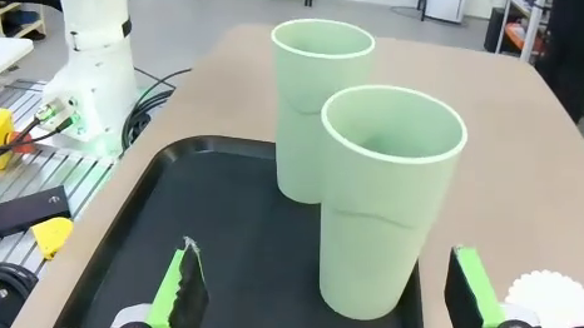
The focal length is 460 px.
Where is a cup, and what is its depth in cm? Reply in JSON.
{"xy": [396, 140], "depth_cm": 31.2}
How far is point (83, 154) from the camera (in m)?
0.684
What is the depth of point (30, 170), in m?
0.642
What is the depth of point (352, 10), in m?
3.786
